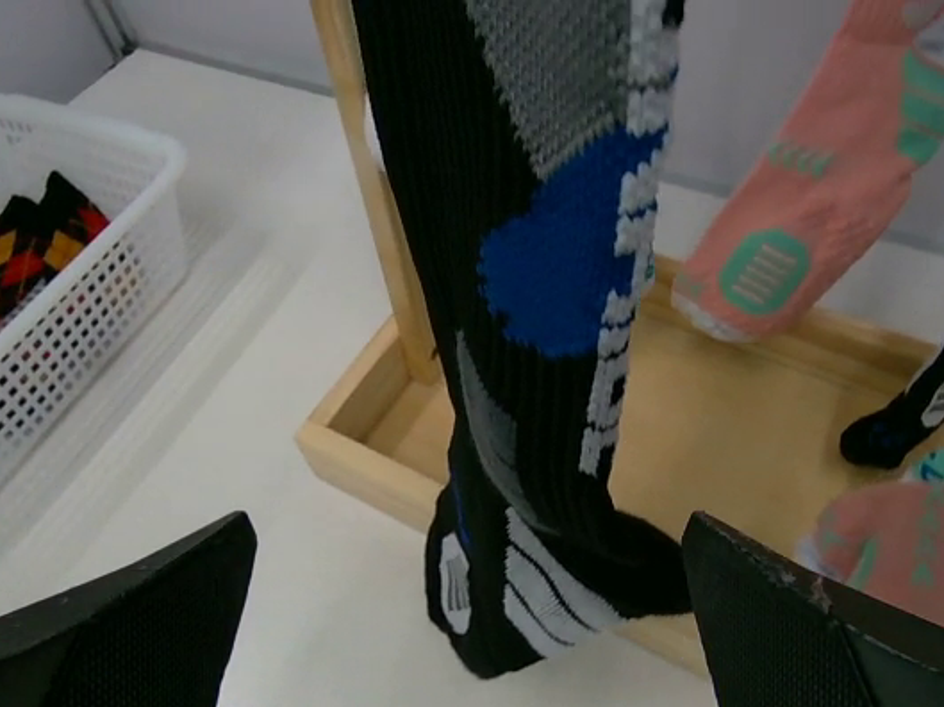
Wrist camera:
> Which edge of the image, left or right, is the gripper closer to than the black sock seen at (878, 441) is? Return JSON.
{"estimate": "left"}
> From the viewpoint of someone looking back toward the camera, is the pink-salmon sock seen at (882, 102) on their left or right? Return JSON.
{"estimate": "left"}
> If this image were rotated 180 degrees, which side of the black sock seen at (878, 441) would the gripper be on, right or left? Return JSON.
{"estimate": "right"}
